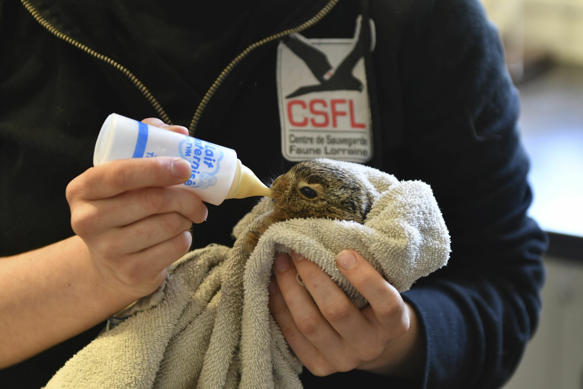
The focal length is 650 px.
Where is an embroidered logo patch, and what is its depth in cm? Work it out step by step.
Pixel: (325, 97)
Endpoints: (325, 39), (326, 157)
Size in pixels = √((326 - 325)² + (157 - 39)²) = 118 px
Physical size ≈ 9.9 cm
Depth = focal length · physical size / size in pixels = 650 · 9.9 / 118 = 54.5 cm
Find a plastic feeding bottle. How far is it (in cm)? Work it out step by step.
Pixel: (200, 155)
Endpoints: (102, 129), (270, 191)
Size in pixels = √((270 - 102)² + (191 - 129)²) = 179 px
Physical size ≈ 11.3 cm
Depth = focal length · physical size / size in pixels = 650 · 11.3 / 179 = 41.0 cm
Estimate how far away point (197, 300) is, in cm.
47.4
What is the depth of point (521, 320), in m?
0.61
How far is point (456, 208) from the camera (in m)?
0.58
